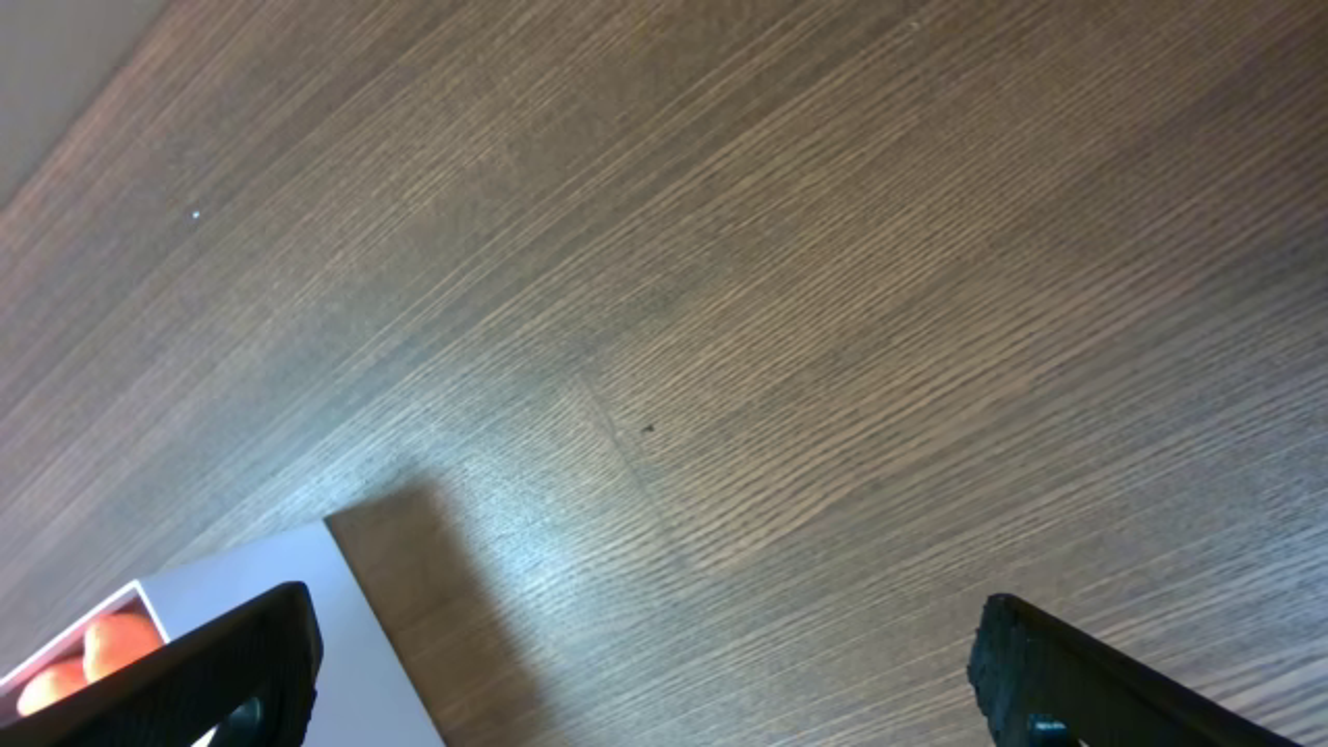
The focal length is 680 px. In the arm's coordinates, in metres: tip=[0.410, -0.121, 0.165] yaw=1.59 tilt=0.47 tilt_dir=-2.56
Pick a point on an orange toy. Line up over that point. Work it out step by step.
Orange toy: pixel (67, 675)
Spot straight below the gripper: (779, 446)
Offset right in the image ≈ -0.287 m
Offset up in the image ≈ -0.102 m
Image right, in the arm's axes = (cos(yaw), sin(yaw)) = (cos(1.59), sin(1.59)) = (-0.019, 1.000)
Image up, in the arm's axes = (-sin(yaw), cos(yaw)) = (-1.000, -0.019)
Move = offset right × image right + offset up × image up = -0.287 × (-0.019, 1.000) + (-0.102) × (-1.000, -0.019) = (0.107, -0.285) m
New position = tip + move = (0.410, -0.121) + (0.107, -0.285) = (0.517, -0.406) m
Distance to move = √(0.107² + (-0.285)²) = 0.304 m
Lined up before the move (within 0.02 m)? 0.304 ≥ 0.02, so no
